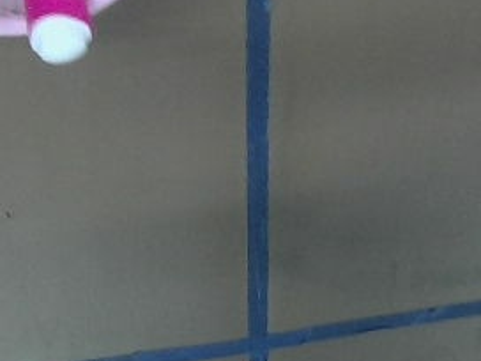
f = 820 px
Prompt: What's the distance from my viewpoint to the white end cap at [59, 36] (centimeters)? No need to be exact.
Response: about 20 centimeters

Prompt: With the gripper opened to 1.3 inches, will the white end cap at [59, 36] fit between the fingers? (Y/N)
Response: Y

